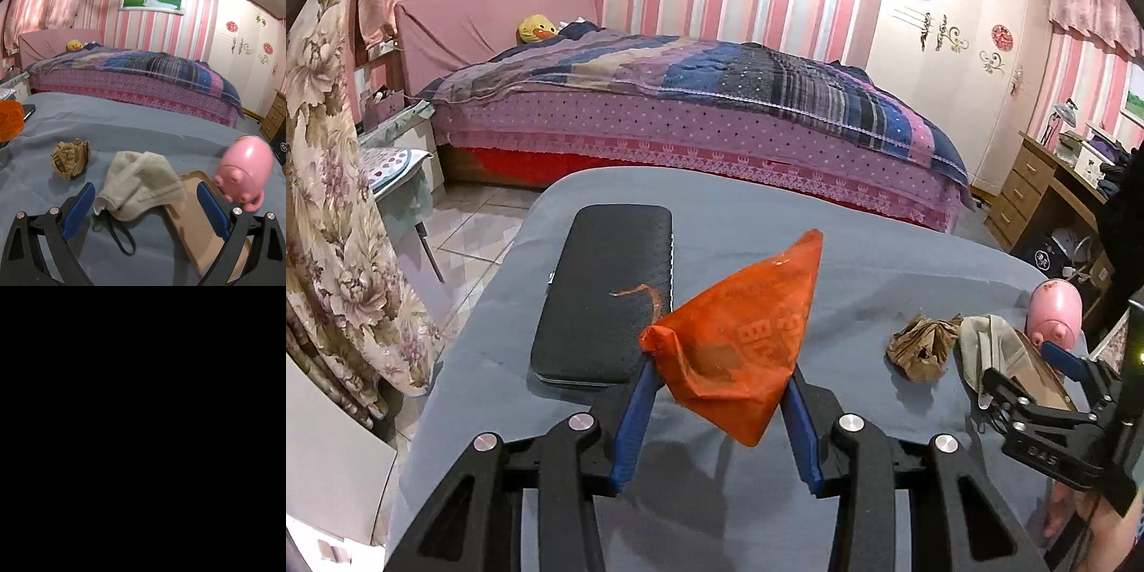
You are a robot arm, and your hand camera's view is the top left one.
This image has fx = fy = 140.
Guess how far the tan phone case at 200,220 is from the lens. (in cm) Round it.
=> 12 cm
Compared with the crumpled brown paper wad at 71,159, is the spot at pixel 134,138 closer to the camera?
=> no
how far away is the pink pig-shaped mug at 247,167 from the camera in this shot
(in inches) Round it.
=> 4 in
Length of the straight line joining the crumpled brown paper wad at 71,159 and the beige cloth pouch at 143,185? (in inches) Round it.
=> 3 in
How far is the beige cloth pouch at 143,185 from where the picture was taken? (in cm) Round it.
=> 13 cm
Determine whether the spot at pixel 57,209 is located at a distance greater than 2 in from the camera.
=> yes
